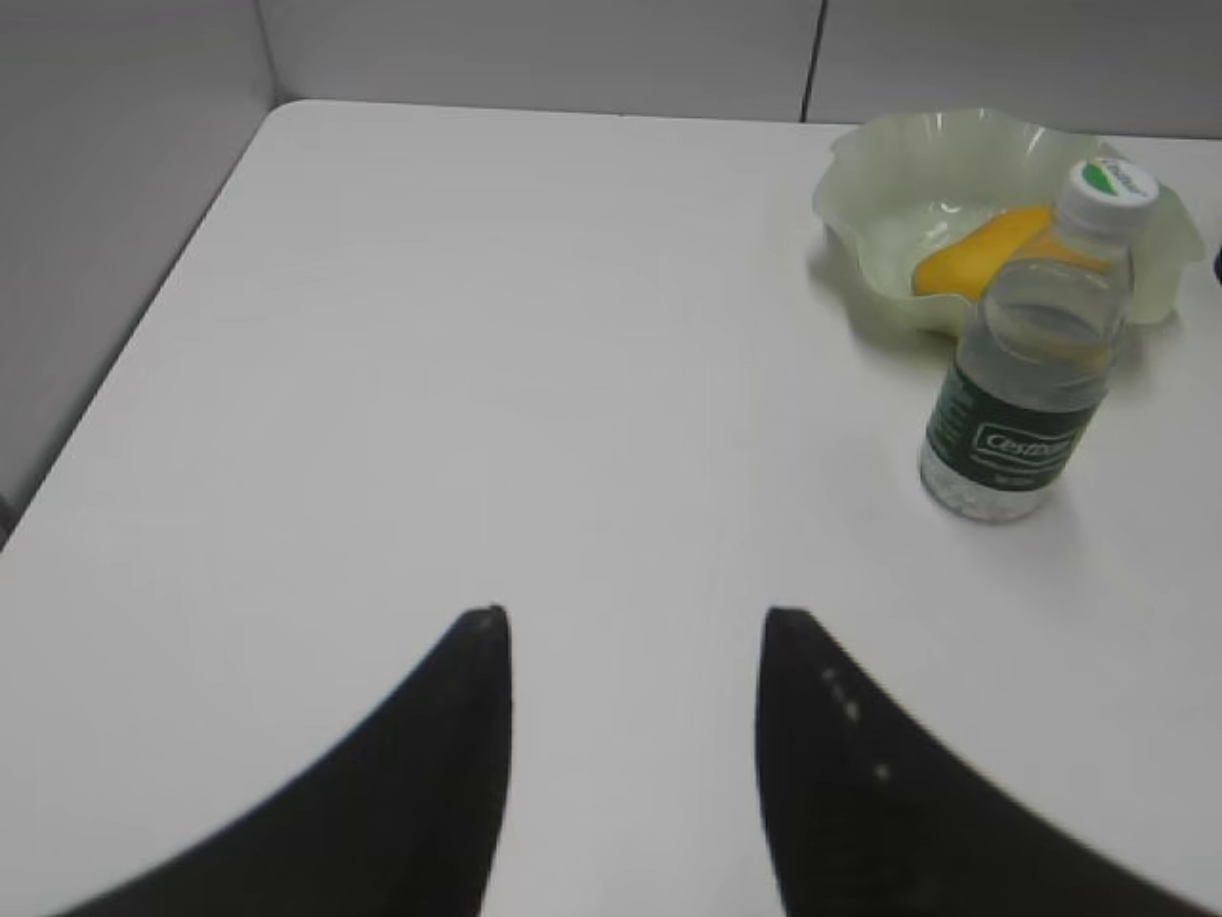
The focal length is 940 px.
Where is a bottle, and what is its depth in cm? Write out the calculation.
Location: (1024, 386)
Edge pixels: (975, 518), (1111, 159)
Size in pixels = sqrt((1111 - 975)^2 + (518 - 159)^2) = 384 px
Actual size: about 16.9 cm
Depth = focal length * actual size / size in pixels = 940 * 16.9 / 384 = 41.4 cm
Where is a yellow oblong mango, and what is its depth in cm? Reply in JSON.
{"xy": [965, 266], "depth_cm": 51.3}
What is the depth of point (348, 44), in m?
0.68
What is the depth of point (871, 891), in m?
0.07
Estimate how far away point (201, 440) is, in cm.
46.8
